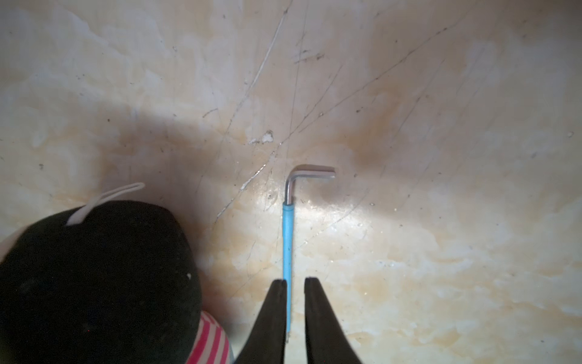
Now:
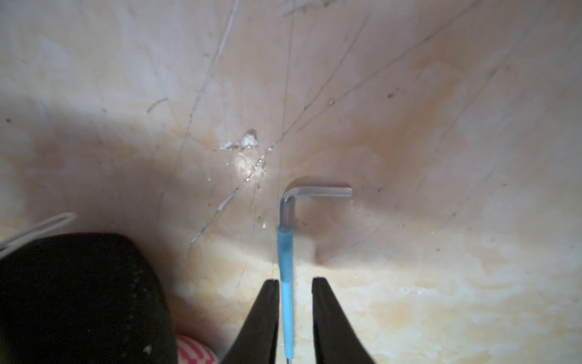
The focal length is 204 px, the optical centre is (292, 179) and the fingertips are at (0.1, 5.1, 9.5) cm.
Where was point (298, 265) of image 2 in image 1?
[297, 238]
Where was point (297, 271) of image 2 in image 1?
[296, 243]
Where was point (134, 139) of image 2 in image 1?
[190, 135]
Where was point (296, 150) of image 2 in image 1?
[298, 145]
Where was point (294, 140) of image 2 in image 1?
[297, 138]
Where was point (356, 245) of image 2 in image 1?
[340, 220]
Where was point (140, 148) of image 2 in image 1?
[193, 141]
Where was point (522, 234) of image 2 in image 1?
[460, 213]
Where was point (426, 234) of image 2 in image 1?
[390, 212]
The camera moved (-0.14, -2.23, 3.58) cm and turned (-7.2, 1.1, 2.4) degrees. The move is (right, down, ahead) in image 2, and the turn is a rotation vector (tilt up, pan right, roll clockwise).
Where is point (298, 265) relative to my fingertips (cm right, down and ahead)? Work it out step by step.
Match in image 1: (297, 238)
Lens distortion: small
With the camera's turn undone = (297, 238) rotated by (7.2, -1.1, -2.4) degrees = (295, 211)
Disparity in y = 211 - 265 = -54 px
Pixels from centre = 211 - 179 = 32 px
Depth = (focal length · move down - pixels from centre · move ahead) / disparity = (204 · (-2.23) - 32 · 3.58) / (-54) = (-454.92 - 114.56) / (-54) = -569.48 / (-54) = 10.5 cm
Right of the camera ≈ 0.3 cm
Down from the camera ≈ 4.2 cm
Offset = (right, down, depth) - fingertips = (0.3, 4.2, 10.5) - (0.1, 5.1, 9.5) = (0.2, -0.9, 1.0) cm
If I closed now, would that point be between the fingertips? maybe
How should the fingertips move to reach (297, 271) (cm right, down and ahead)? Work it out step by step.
Match in image 1: (296, 243)
Lens distortion: small
With the camera's turn undone = (296, 243) rotated by (7.2, -1.1, -2.4) degrees = (294, 216)
Disparity in y = 216 - 271 = -55 px
Pixels from centre = 216 - 179 = 37 px
Depth = (focal length · move down - pixels from centre · move ahead) / disparity = (204 · (-2.23) - 37 · 3.58) / (-55) = (-454.92 - 132.46) / (-55) = -587.38 / (-55) = 10.7 cm
Right of the camera ≈ 0.3 cm
Down from the camera ≈ 4.5 cm
Offset = (right, down, depth) - fingertips = (0.3, 4.5, 10.7) - (0.1, 5.1, 9.5) = (0.2, -0.6, 1.2) cm
If I closed now, would that point be between the fingertips? maybe
